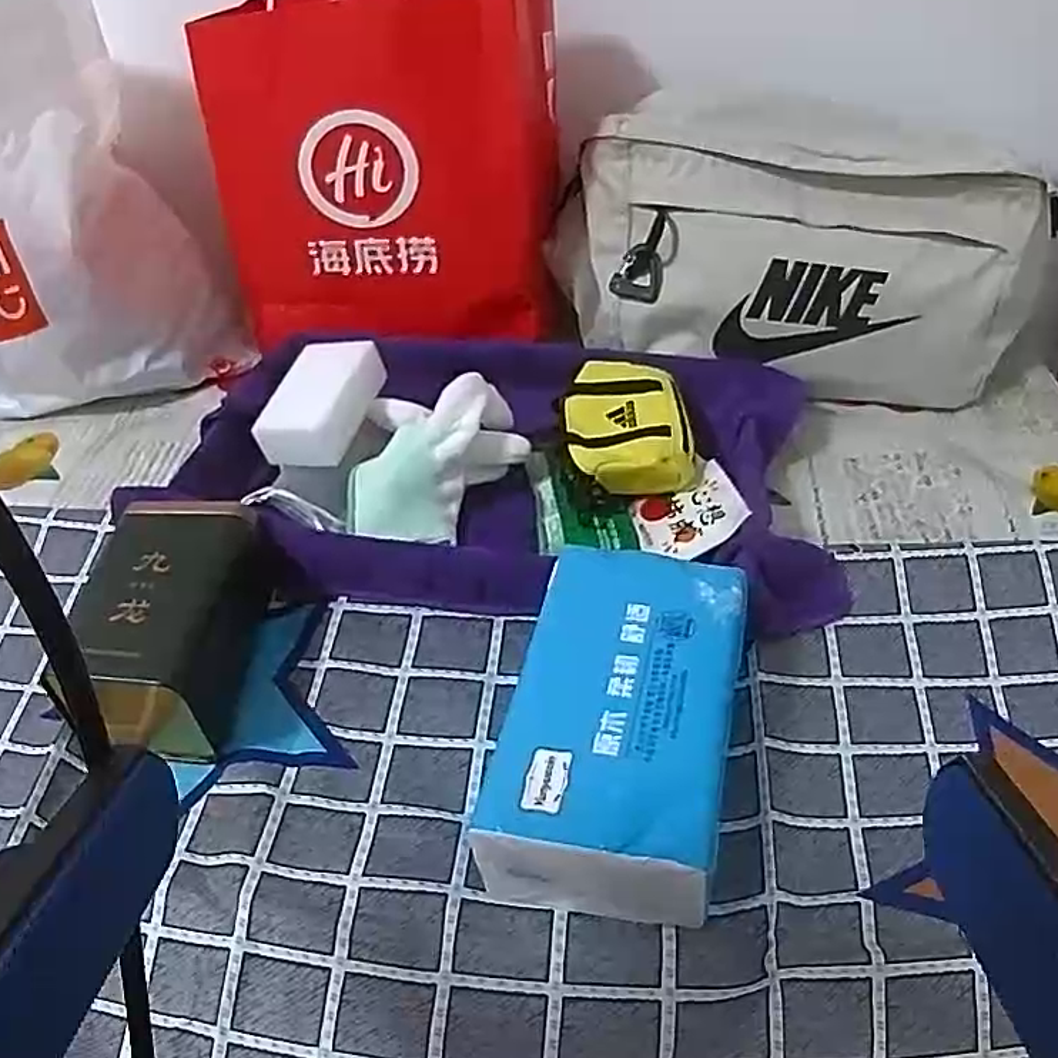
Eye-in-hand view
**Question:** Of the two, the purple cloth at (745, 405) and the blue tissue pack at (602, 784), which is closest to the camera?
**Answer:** The blue tissue pack

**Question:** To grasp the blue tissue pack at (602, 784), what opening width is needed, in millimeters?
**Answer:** 86mm

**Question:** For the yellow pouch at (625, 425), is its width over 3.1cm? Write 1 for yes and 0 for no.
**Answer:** 1

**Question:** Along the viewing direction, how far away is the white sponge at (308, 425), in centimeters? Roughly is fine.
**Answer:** 48cm

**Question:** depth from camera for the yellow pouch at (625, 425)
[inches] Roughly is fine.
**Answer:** 20in

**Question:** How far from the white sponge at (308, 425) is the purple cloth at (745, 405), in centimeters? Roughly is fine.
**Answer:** 26cm

